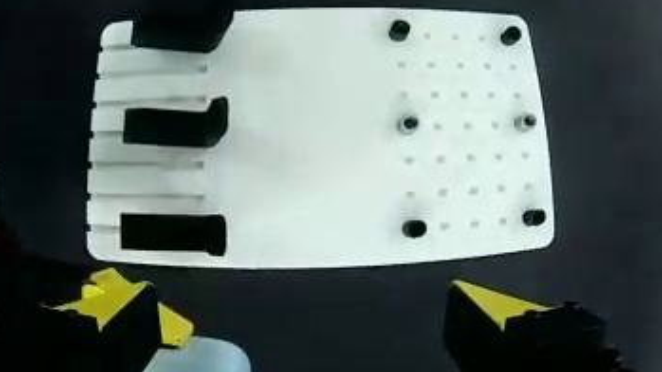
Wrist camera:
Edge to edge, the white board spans 15.6 centimetres.
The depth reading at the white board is 22.7 centimetres.
